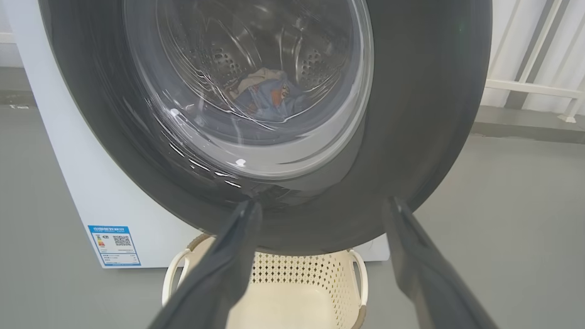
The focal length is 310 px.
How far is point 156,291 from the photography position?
0.60 meters

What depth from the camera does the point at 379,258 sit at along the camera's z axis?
2.119 ft

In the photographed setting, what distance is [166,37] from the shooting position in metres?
0.41

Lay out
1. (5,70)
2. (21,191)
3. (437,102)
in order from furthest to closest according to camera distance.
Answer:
1. (5,70)
2. (21,191)
3. (437,102)

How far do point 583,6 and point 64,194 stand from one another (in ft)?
6.32

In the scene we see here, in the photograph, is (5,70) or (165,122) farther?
(5,70)

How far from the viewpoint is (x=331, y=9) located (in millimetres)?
376

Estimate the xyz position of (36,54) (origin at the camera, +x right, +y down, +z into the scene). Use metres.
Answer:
(-0.299, -0.129, 0.380)

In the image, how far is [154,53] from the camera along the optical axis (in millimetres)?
405

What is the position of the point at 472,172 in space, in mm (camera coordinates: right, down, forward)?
(609, 32, 981)

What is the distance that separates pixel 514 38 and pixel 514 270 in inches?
41.75

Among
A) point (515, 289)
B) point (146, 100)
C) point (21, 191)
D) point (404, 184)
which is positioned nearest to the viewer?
point (404, 184)

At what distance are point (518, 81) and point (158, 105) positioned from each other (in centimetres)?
149.3

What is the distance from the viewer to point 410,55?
243 mm

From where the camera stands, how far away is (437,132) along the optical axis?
0.25 m

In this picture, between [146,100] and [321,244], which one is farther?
[146,100]

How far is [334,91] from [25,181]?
829mm

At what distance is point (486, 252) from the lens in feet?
2.26

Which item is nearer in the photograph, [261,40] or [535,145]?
[261,40]

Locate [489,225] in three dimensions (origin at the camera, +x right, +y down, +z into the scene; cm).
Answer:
(52.6, 16.5, 76.9)

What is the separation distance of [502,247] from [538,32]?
3.489 feet

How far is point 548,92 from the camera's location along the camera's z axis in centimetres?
124.7

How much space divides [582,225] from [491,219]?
0.942ft
